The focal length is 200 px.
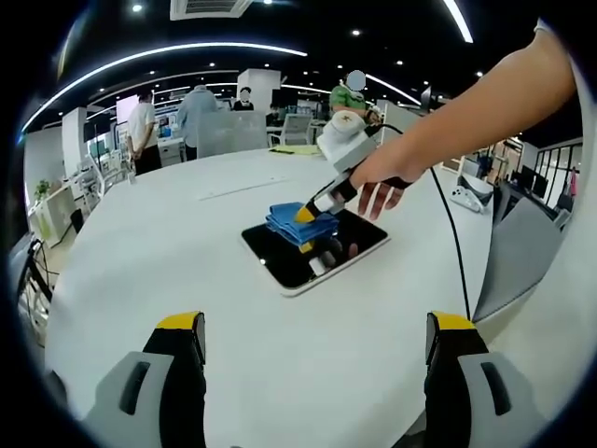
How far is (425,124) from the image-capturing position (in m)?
0.180

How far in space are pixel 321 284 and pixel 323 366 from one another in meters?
0.113

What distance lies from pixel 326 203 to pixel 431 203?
17.21 inches

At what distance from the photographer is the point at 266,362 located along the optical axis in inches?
6.13

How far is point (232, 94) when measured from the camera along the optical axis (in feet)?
16.422

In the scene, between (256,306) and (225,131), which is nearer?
(256,306)

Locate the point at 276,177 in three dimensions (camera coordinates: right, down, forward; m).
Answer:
(-0.107, -0.163, 0.615)

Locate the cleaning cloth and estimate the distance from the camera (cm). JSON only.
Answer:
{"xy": [283, 218], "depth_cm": 34.5}

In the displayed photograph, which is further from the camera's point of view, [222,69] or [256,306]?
[222,69]

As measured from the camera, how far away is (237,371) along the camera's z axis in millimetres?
142

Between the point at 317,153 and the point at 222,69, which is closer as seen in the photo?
the point at 317,153

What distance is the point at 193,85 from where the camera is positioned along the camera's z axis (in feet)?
13.648

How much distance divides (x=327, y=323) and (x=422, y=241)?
0.267 meters

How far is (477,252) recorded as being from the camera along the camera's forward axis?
324 millimetres

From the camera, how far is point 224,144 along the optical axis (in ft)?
3.343

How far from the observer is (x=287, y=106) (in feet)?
12.231

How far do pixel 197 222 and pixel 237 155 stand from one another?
0.697m

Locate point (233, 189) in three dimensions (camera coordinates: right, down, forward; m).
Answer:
(-0.211, -0.107, 0.512)

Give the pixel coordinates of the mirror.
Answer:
(315,248)

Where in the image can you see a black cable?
(455,233)
